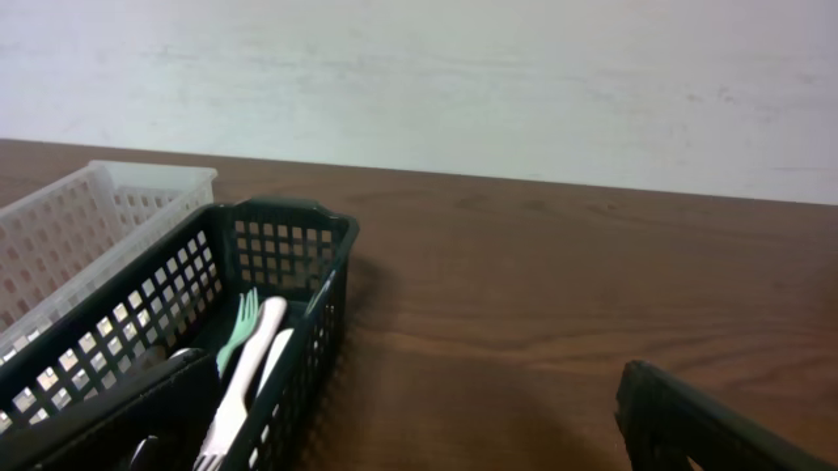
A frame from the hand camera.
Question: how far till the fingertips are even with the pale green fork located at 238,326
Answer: Looks like 19.8cm.

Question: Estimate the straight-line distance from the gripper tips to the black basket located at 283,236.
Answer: Around 29.0cm to the black basket located at 283,236.

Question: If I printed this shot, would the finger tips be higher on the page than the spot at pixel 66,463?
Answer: Yes.

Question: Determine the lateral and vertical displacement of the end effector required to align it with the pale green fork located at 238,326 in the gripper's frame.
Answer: Aligning the claw with the pale green fork located at 238,326 in the gripper's frame takes 13.9cm left and 13.2cm down.

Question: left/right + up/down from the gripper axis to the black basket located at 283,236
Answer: In the end effector's frame, pointing the fingers straight at the black basket located at 283,236 calls for a shift of 11.3cm left and 8.0cm down.

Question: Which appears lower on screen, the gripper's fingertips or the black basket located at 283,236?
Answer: In the picture, the gripper's fingertips appear lower than the black basket located at 283,236.

